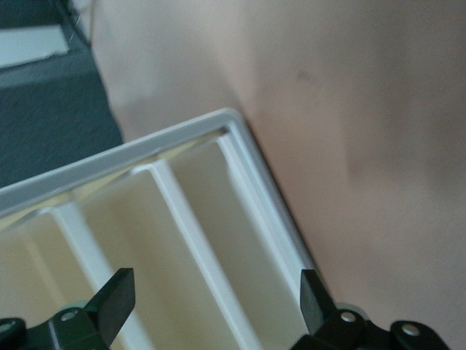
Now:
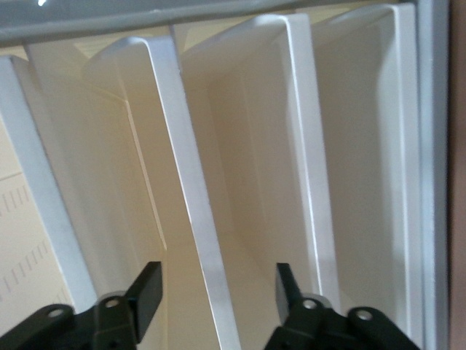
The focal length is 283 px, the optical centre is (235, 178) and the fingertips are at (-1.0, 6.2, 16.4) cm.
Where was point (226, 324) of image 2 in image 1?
out of view
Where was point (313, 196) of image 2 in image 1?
[211, 274]
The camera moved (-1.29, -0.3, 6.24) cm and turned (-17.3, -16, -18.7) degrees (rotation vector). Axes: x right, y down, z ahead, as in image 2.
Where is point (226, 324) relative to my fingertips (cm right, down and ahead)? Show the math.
In image 1: out of view, so can't triangulate
Estimated depth ≈ 15.5 cm
Right of the camera = (x − centre x) × depth / focal length = (226 − 235) × 15.5 / 283 = -0.5 cm
Down from the camera = (y − centre y) × depth / focal length = (324 − 178) × 15.5 / 283 = 8.0 cm
Offset = (right, down, depth) − fingertips = (-0.5, 8.0, 15.5) − (-1.0, 6.2, 16.4) = (0.5, 1.8, -0.9) cm
Between the fingers? maybe
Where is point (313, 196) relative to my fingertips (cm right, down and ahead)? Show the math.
In image 1: (211, 274)
Lens distortion: small
With the camera's turn undone = (211, 274) rotated by (17.3, 16, 18.7) degrees = (274, 187)
Shift in x = 274 − 313 = -39 px
Pixels from centre = 274 − 235 = 39 px
Depth = (focal length × move right − pixels from centre × move ahead) / shift = (283 × (-1.29) − 39 × 6.24) / (-39) = (-365.07 − 243.36) / (-39) = -608.43 / (-39) = 15.6 cm
Right of the camera = (x − centre x) × depth / focal length = (313 − 235) × 15.6 / 283 = 4.3 cm
Down from the camera = (y − centre y) × depth / focal length = (196 − 178) × 15.6 / 283 = 1.0 cm
Offset = (right, down, depth) − fingertips = (4.3, 1.0, 15.6) − (-1.0, 6.2, 16.4) = (5.3, -5.2, -0.8) cm
Between the fingers? no
